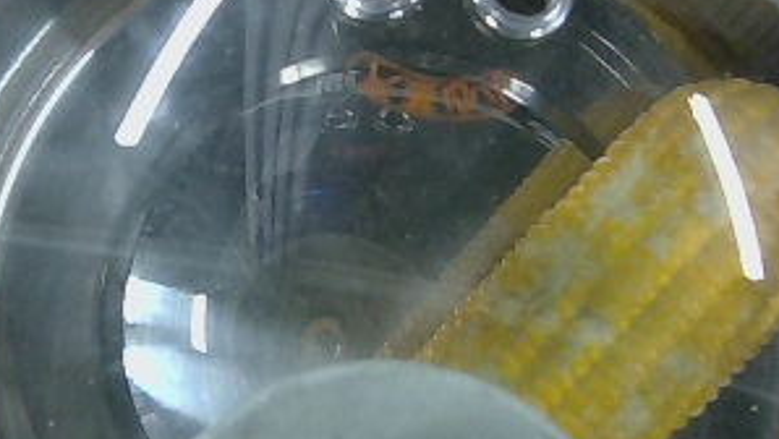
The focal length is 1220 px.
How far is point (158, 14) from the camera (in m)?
0.241
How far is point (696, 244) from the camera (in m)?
0.248
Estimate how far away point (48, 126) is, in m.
0.250
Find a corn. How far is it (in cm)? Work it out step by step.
Location: (686, 246)
Edges: (567, 191), (743, 366)
Size in the image = √((743 - 567)² + (366 - 191)²) = 248 px
Real size ≈ 5.2 cm
Distance from the camera = focal length · real size / size in the image = 1220 · 5.2 / 248 = 25.6 cm
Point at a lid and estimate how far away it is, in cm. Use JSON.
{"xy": [233, 95], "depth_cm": 25.8}
